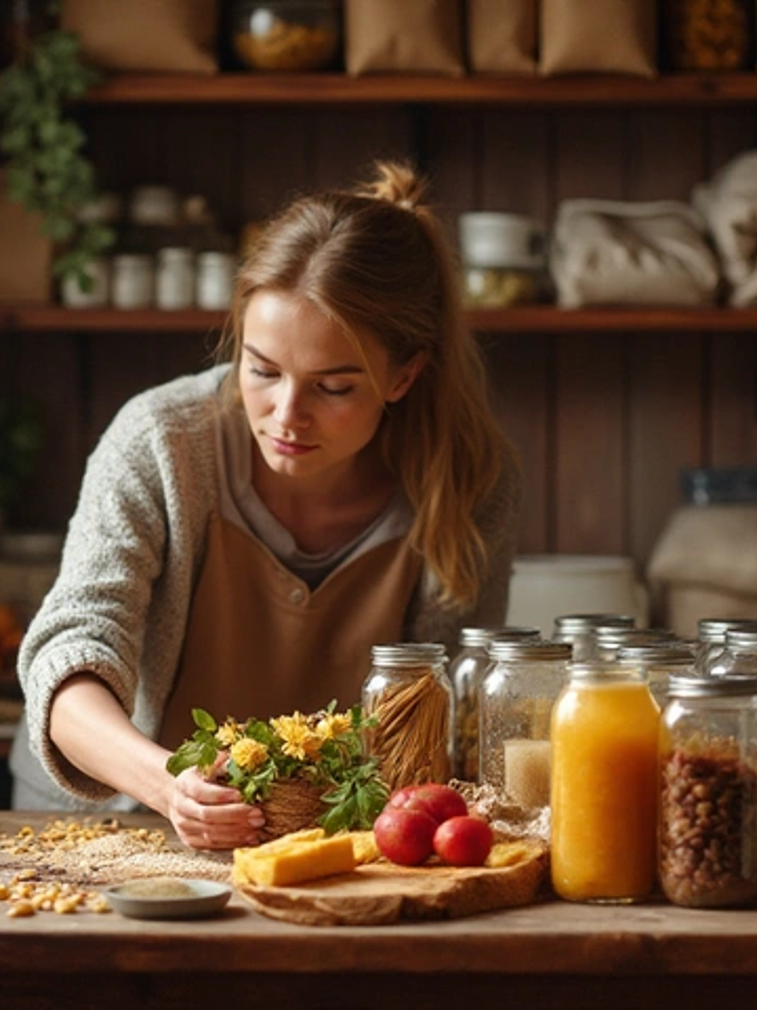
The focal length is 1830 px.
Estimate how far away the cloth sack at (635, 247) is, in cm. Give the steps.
Endpoints: (549, 262), (716, 260)
Physical span ≈ 31.9 cm
Span in the image = √((716 - 549)² + (262 - 260)²) = 167 px
Distance from the camera = focal length · physical span / span in the image = 1830 · 31.9 / 167 = 349.6 cm
